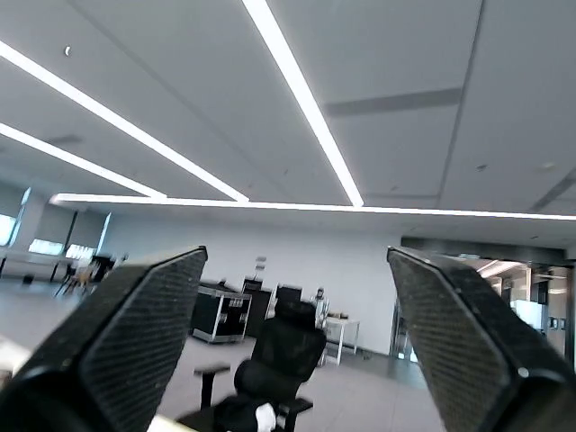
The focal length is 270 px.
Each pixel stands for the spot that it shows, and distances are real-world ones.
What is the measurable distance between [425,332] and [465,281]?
0.060 feet

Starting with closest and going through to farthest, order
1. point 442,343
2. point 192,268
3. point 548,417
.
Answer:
point 548,417 < point 442,343 < point 192,268

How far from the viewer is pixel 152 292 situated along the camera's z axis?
64 millimetres

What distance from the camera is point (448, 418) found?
0.202 ft

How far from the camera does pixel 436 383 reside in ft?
0.22

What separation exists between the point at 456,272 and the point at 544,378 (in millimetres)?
27

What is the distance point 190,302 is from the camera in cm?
8.6

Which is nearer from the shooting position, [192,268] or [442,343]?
[442,343]

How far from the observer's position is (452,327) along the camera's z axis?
60mm

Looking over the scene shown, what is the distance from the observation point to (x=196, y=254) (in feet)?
0.29

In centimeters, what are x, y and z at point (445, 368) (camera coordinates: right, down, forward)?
(3.5, 3.1, 6.3)

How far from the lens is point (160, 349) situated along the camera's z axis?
68 millimetres

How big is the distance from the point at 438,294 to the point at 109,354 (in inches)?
2.81

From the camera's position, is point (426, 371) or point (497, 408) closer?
point (497, 408)

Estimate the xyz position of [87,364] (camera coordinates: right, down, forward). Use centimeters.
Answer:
(-3.6, 2.2, 4.7)

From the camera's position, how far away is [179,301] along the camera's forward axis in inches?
3.07

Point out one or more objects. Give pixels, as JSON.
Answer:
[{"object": "pale ceiling", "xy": [432, 55]}, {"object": "dark cart", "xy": [220, 311]}, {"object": "white wall", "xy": [341, 278]}]
